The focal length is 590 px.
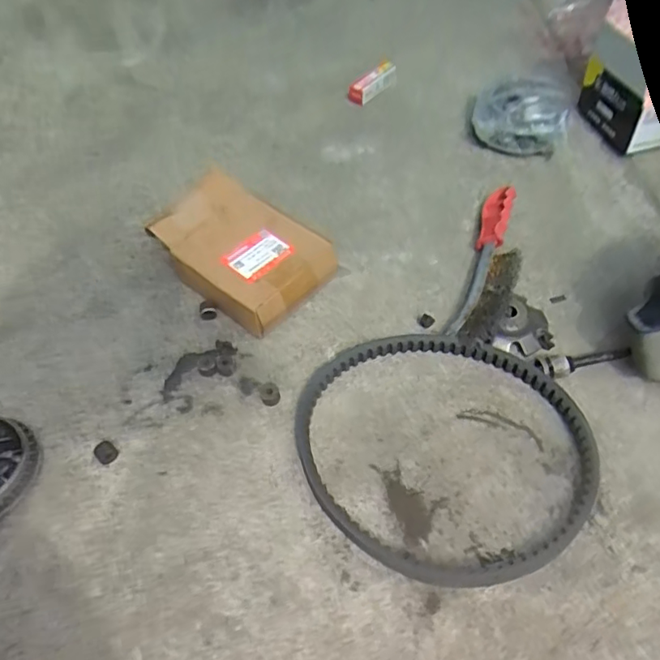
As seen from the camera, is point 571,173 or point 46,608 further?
point 571,173

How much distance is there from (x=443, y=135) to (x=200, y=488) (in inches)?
21.25

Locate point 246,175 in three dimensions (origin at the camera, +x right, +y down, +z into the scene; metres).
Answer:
(-0.114, -0.211, 0.805)

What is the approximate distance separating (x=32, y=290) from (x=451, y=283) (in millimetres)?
451

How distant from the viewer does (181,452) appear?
0.53m

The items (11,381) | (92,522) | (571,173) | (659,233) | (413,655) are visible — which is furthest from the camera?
(571,173)

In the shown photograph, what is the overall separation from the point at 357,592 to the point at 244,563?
0.09m

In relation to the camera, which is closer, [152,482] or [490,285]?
[152,482]

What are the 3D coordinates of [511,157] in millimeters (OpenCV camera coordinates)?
(228, -217, 740)

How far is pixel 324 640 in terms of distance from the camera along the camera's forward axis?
432 mm

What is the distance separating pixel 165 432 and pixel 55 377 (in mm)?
132

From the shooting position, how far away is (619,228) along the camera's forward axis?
66.8 centimetres

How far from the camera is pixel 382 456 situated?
51.9cm

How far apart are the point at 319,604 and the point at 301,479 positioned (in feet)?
0.33

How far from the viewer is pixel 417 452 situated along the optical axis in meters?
0.52

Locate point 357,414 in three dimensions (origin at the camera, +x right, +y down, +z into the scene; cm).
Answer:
(2.6, 7.9, 54.7)

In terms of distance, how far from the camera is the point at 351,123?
80.7cm

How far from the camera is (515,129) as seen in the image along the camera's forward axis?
72.6 cm

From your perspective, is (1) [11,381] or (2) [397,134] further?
(2) [397,134]

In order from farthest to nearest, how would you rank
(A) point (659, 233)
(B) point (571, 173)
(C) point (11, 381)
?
(B) point (571, 173), (A) point (659, 233), (C) point (11, 381)

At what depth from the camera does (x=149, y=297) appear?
634mm

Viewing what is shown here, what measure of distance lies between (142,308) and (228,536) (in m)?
0.27

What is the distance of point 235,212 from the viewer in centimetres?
64.8
